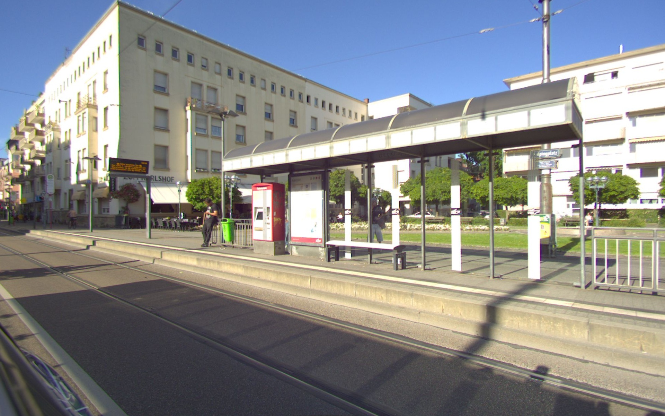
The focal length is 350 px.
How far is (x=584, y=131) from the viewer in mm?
5035

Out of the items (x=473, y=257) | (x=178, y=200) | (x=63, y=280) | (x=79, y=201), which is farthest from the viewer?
(x=79, y=201)

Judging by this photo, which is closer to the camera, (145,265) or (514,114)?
(514,114)

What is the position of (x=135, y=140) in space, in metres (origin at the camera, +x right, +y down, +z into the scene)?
(-16.53, -5.57, 29.82)

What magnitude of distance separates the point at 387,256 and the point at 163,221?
23.8m

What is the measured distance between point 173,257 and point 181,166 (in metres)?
25.7

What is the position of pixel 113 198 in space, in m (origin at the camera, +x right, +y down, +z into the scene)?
(-17.44, -0.64, 28.16)

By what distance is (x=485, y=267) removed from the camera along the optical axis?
7.45m

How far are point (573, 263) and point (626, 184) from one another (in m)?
25.2

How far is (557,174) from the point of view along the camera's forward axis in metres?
42.5

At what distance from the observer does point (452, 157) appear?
658 centimetres

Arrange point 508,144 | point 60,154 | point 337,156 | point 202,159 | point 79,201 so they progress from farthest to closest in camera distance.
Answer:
point 60,154, point 79,201, point 202,159, point 337,156, point 508,144

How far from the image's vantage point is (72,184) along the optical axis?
38.1 m

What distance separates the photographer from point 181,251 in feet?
32.5

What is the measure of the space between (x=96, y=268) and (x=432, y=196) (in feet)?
101

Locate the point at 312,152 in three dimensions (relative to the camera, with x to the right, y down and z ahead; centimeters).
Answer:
(-31, -110, 712)

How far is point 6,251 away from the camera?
13882mm

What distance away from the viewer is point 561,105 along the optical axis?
4.29 m

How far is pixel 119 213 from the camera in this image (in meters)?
28.7

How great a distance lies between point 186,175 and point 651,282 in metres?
33.5

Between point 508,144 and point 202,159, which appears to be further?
point 202,159

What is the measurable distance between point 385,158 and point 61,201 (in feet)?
154

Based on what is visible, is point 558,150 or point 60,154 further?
point 60,154
